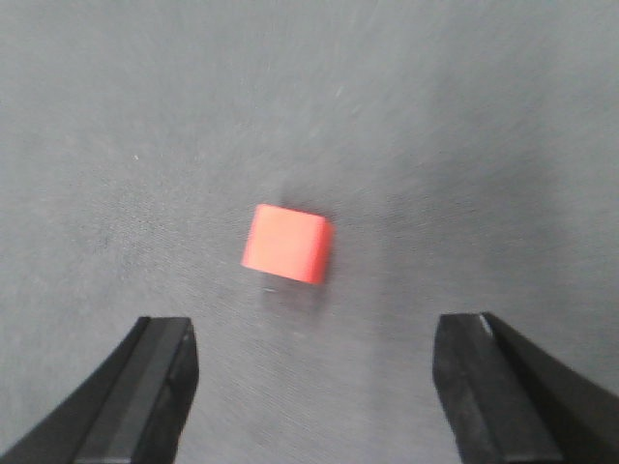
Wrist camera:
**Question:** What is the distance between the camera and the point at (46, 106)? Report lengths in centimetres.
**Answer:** 34.4cm

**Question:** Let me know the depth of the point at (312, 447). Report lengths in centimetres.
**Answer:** 26.1cm

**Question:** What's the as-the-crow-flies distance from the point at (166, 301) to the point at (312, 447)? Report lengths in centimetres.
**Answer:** 12.1cm

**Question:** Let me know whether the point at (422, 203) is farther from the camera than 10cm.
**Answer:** Yes

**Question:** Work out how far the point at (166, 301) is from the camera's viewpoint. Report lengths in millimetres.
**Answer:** 296mm

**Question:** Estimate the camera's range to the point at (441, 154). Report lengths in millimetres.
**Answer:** 281mm

